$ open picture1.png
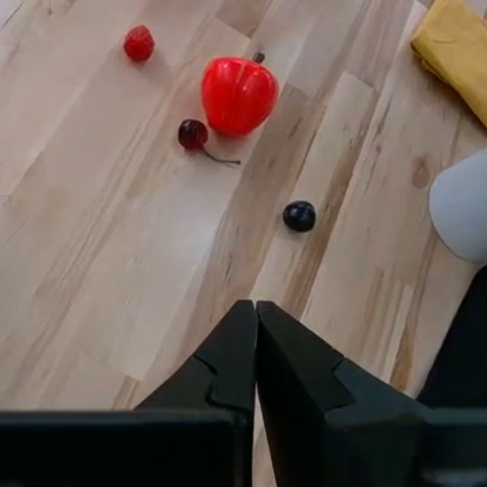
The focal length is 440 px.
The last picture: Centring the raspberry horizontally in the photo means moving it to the right.
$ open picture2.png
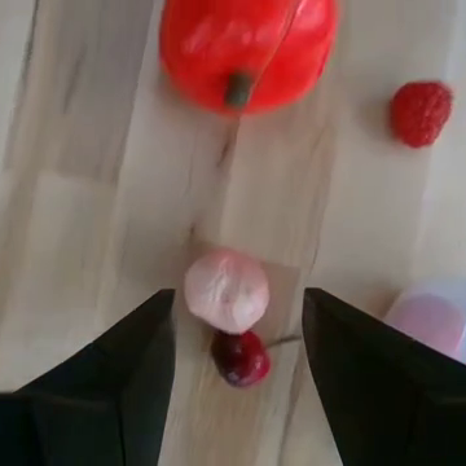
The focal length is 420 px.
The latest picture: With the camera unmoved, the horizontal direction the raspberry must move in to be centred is left.
